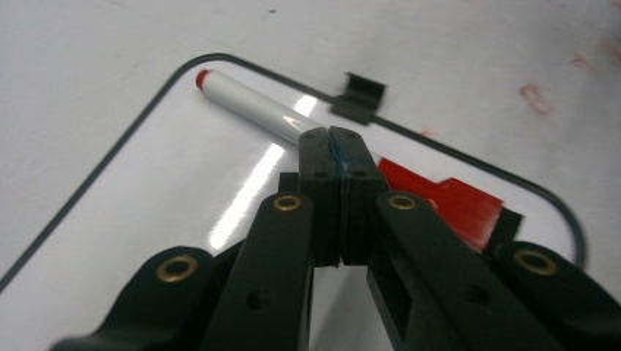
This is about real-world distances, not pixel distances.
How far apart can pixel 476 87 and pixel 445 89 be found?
12mm

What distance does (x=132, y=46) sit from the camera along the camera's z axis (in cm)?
14.7

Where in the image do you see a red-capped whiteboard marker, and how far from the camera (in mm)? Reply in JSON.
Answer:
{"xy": [252, 110], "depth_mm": 120}

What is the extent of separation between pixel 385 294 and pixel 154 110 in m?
0.114

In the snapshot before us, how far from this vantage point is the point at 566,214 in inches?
4.08

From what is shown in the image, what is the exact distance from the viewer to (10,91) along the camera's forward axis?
141mm

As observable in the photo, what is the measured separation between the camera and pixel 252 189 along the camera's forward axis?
0.114 m

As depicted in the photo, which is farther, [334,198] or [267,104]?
[267,104]

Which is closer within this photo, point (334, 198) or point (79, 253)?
point (334, 198)

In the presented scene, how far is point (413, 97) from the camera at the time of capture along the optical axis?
0.128 meters

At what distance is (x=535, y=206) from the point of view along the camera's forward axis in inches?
4.16

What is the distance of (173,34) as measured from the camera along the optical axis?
14.8 cm

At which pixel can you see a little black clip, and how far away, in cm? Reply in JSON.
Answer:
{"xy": [359, 97], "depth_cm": 12.3}

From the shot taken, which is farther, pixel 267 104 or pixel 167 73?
pixel 167 73

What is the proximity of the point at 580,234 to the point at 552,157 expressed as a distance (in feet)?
0.095

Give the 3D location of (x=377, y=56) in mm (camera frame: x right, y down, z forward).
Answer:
(29, -51, 136)

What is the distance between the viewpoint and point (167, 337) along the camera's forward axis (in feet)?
0.138

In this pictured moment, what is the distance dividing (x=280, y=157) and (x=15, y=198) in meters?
0.104

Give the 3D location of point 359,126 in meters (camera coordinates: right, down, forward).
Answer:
(0.018, -0.019, 0.120)
